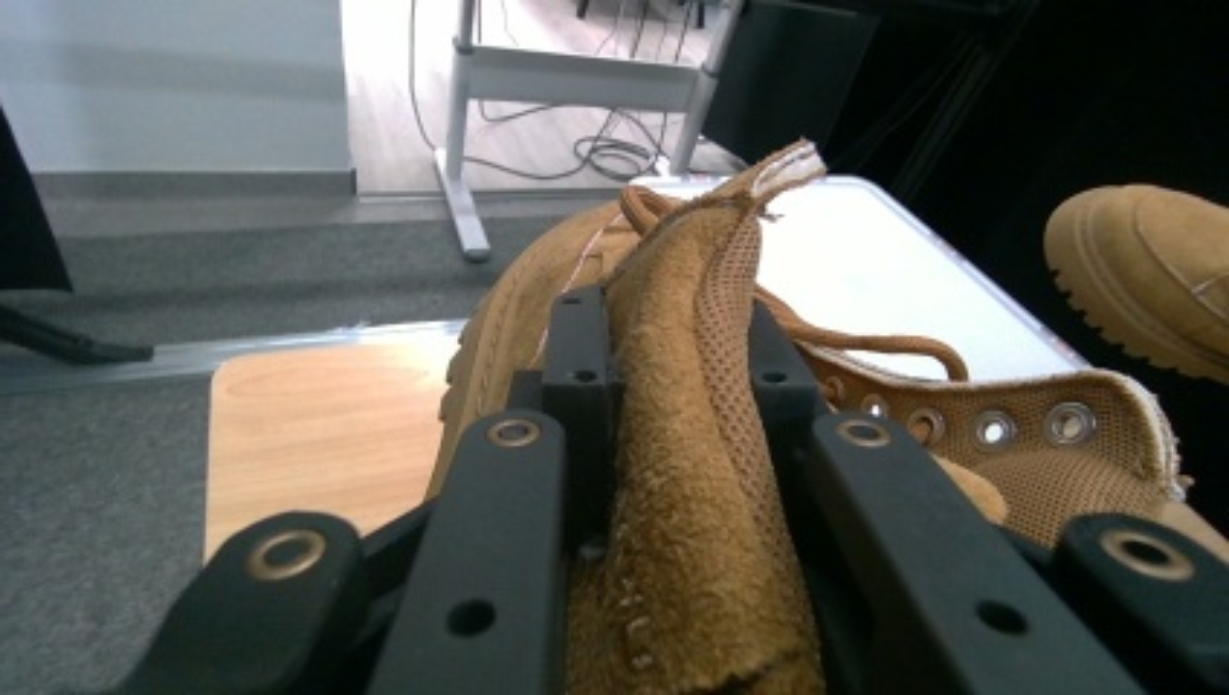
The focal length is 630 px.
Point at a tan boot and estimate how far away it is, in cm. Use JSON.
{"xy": [1137, 238], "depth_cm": 41.5}
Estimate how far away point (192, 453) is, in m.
1.046
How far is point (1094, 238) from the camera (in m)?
0.433
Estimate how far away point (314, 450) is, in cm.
41.9
